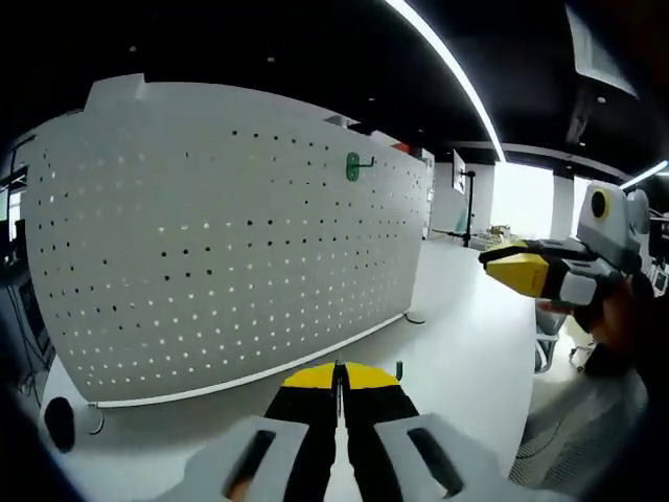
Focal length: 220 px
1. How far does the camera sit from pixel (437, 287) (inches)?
29.3 inches
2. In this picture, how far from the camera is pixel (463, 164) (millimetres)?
1884 millimetres
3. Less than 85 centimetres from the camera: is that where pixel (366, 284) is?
yes
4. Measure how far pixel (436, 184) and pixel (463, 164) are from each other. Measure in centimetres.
361.2 centimetres
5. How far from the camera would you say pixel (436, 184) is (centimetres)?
512.6 centimetres
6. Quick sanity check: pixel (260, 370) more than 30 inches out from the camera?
no
